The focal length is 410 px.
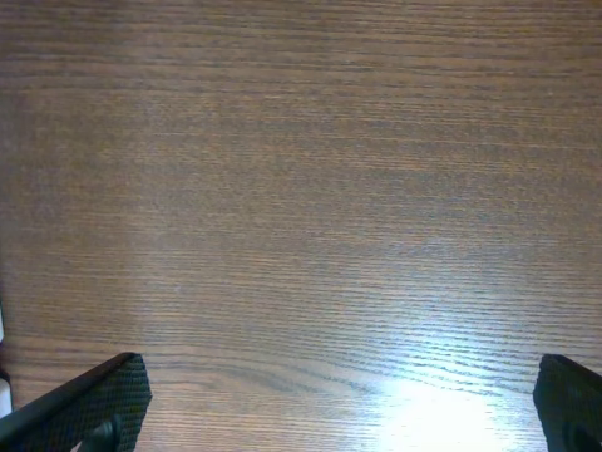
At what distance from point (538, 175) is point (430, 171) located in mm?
59

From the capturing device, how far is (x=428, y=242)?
0.222 meters

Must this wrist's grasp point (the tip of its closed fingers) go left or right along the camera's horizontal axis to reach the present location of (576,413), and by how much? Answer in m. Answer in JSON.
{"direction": "right", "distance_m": 0.045}

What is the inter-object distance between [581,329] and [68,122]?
0.311 meters

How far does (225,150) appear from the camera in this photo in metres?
0.222

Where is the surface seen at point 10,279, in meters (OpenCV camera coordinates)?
(-0.167, 0.031, 0.250)

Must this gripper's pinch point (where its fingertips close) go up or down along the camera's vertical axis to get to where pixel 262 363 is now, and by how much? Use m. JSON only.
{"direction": "down", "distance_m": 0.048}

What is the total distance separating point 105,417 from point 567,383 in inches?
3.63

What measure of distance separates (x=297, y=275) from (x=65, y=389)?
6.38 inches

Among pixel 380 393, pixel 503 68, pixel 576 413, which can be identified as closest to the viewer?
pixel 576 413

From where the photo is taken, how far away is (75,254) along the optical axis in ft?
0.797

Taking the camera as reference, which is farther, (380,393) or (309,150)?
(380,393)

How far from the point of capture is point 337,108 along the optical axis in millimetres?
212

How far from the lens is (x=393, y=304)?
0.232m

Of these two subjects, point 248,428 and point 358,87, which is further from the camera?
point 248,428

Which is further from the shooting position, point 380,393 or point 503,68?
point 380,393

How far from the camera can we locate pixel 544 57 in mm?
197

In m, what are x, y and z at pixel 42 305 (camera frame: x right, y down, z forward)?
(-0.151, 0.047, 0.252)

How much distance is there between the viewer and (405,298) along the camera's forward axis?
23.0 cm

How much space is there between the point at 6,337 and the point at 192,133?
169mm

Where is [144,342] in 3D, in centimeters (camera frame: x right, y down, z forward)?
(-9.2, 6.9, 25.1)

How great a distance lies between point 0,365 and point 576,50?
1.223ft

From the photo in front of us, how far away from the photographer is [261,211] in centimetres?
22.8

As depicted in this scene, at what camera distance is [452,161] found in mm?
212

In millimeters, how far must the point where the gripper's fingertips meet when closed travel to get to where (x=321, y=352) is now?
153

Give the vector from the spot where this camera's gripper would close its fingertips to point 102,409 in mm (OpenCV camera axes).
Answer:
(-46, 1, -13)

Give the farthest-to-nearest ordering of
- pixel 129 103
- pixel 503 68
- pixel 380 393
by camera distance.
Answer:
pixel 380 393
pixel 129 103
pixel 503 68
